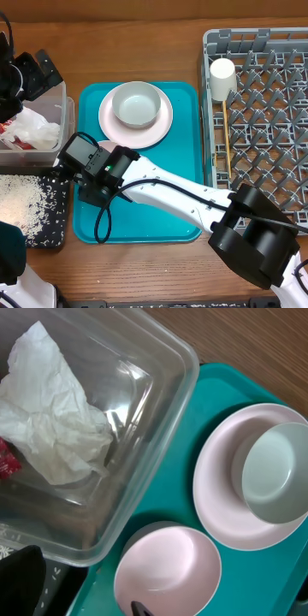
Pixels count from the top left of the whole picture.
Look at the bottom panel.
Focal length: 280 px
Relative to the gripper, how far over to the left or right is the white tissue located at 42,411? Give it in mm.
Estimate: 120 millimeters left.
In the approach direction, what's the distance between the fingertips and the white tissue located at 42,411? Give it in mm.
I'd say 168 millimeters.
